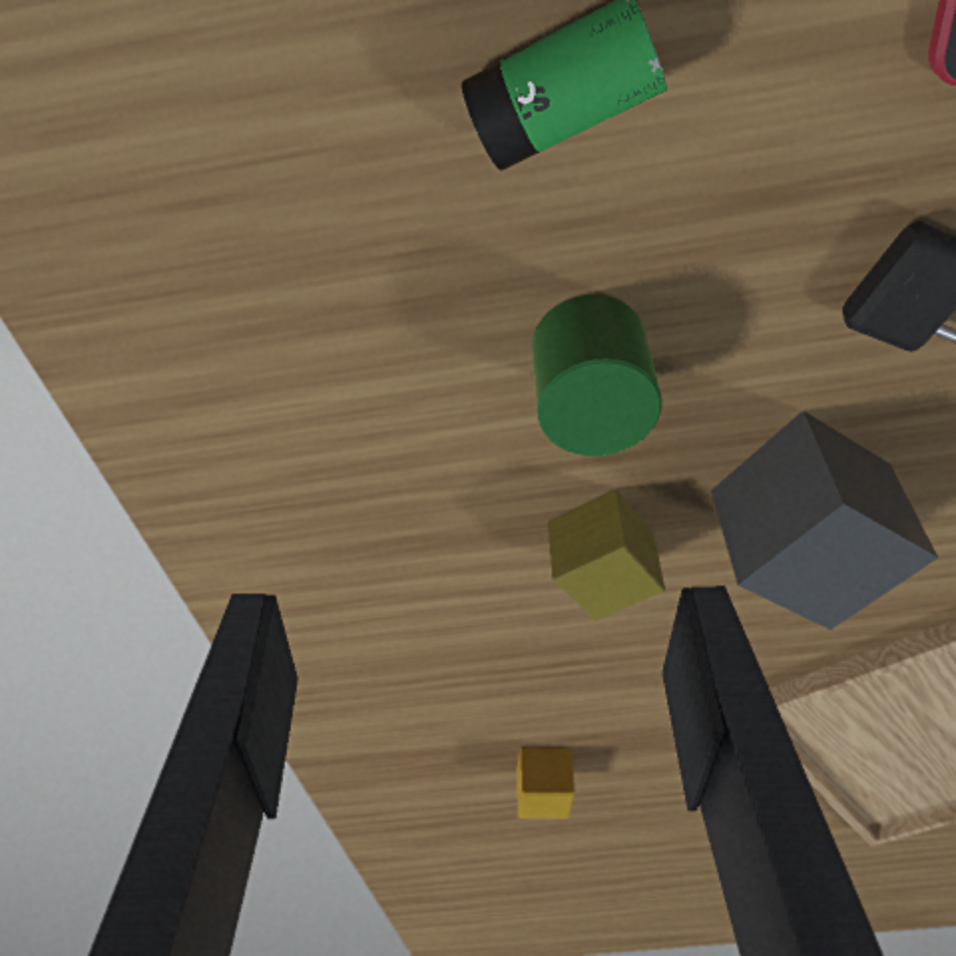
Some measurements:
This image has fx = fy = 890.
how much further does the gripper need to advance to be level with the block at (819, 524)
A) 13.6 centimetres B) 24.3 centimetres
A
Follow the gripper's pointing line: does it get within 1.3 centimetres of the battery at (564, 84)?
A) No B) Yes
A
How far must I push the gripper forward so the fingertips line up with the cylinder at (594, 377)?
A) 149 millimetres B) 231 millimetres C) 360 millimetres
A
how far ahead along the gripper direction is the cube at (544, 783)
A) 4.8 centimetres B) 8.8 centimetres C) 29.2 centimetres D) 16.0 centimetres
D
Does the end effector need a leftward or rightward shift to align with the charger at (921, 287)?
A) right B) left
A
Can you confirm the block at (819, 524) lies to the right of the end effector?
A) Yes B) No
A
